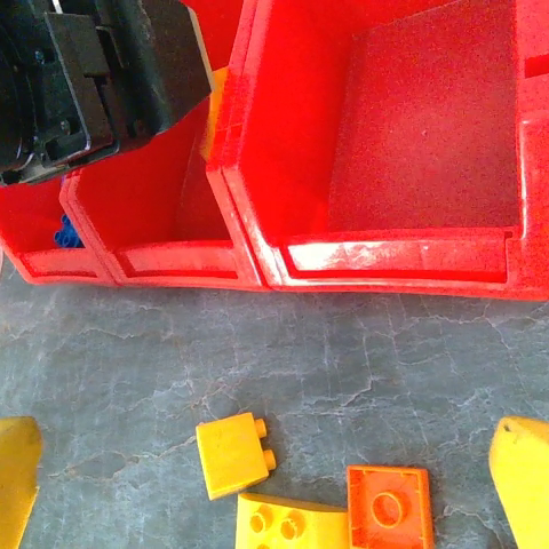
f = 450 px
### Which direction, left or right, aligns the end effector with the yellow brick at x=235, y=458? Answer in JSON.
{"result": "left"}

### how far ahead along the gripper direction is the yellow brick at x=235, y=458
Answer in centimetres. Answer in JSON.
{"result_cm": 8.5}

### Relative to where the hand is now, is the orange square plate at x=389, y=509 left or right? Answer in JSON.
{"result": "right"}

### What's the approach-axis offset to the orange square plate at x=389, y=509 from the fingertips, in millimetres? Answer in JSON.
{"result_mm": 52}

